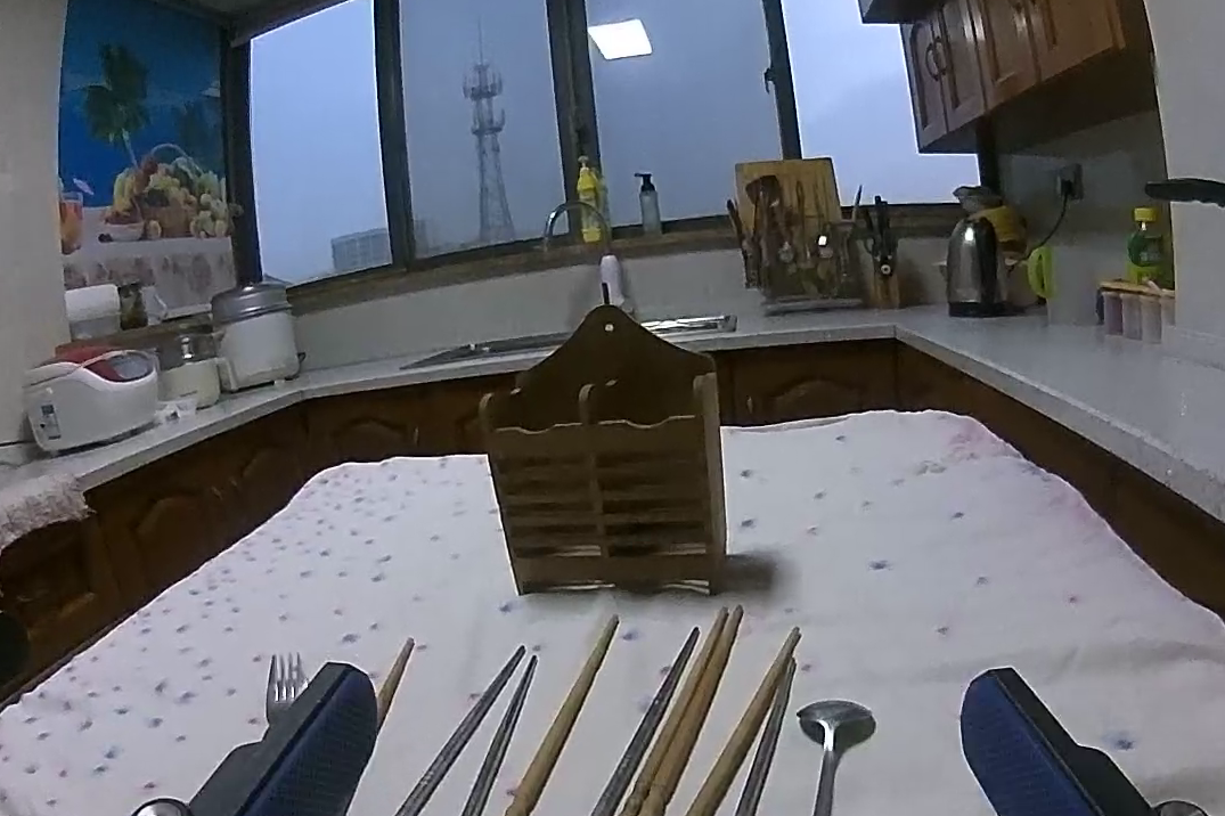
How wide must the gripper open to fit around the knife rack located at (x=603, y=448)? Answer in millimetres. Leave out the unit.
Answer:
143
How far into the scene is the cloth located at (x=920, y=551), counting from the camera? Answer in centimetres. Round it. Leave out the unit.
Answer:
44
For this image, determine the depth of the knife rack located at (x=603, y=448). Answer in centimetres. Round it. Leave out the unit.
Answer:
41
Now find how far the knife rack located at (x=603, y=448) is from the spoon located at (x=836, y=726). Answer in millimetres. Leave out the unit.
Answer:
213
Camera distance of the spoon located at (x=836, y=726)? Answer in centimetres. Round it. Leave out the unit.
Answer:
28
